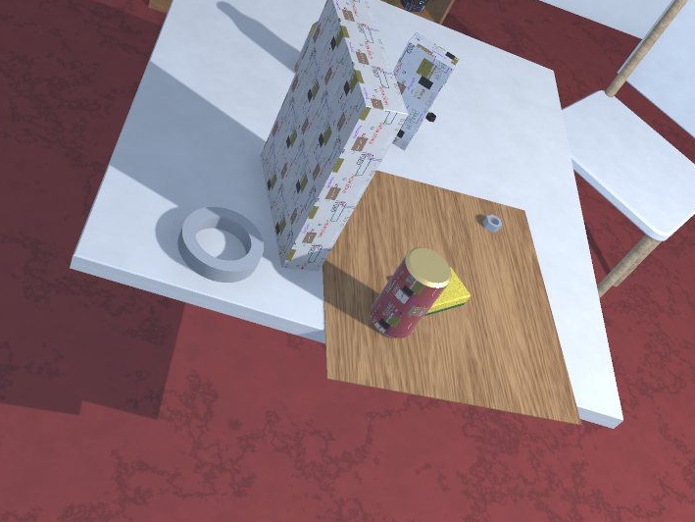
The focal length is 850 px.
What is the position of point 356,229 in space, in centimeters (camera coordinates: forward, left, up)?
(126.1, -1.3, 4.8)

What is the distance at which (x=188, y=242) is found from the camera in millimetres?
1086

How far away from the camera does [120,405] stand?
173.1 centimetres

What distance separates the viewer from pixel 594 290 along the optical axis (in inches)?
54.77

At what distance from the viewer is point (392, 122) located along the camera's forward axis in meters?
0.980

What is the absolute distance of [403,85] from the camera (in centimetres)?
136.5

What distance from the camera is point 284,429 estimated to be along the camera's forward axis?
1.847 metres

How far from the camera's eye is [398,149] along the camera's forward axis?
56.41 inches

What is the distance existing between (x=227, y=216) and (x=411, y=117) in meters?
0.406

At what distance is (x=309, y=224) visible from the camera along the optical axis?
1.093 meters

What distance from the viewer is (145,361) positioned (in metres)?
1.821

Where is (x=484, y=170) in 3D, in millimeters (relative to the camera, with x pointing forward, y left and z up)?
(1493, -242, 160)

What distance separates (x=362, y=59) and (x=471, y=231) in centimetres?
44.2

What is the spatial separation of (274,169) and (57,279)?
862 mm

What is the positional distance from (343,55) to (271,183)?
266mm

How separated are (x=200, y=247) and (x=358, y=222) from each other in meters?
0.279

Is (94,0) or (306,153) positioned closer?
(306,153)

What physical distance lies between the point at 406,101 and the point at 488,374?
1.561ft

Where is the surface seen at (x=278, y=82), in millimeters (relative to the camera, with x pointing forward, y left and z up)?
(1423, 116, 299)

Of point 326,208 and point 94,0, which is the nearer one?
point 326,208
